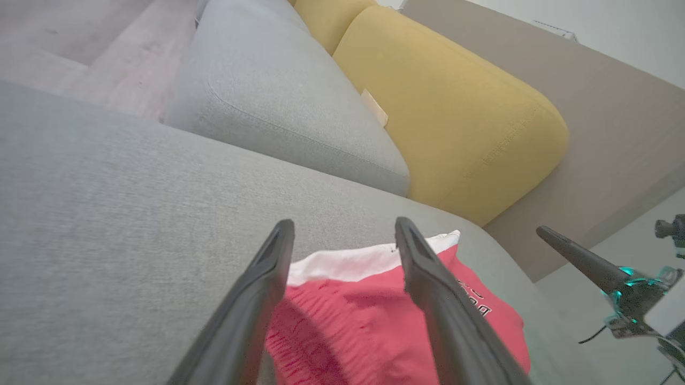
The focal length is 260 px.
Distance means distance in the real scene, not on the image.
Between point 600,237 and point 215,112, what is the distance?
1127 mm

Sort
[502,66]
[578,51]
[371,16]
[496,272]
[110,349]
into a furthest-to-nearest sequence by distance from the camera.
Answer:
[371,16] → [502,66] → [578,51] → [496,272] → [110,349]

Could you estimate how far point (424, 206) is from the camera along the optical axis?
1.706ft

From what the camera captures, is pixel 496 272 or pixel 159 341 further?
pixel 496 272

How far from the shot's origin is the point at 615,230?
791 mm

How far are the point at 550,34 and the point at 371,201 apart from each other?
101.2 centimetres

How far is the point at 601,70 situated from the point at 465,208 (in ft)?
1.896

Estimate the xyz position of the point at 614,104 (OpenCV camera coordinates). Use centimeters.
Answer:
(76.0, -27.9, 68.8)

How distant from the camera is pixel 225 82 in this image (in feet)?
1.515

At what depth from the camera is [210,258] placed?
17.1 centimetres

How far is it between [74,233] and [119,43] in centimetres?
129.6

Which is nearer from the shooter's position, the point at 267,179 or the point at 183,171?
the point at 183,171

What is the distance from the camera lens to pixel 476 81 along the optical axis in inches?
27.72

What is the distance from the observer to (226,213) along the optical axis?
20.6cm

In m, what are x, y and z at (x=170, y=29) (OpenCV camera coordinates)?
(-0.907, -0.920, 1.329)

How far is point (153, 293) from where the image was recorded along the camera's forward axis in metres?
0.138

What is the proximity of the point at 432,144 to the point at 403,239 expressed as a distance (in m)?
0.727

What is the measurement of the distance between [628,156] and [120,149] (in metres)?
1.030

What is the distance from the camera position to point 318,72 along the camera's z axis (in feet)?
2.591

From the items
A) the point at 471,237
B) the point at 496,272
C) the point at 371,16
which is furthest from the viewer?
the point at 371,16

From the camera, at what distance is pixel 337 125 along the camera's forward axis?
585 millimetres

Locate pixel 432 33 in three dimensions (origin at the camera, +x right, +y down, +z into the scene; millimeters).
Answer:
(332, -626, 943)

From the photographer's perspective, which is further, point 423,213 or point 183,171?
point 423,213
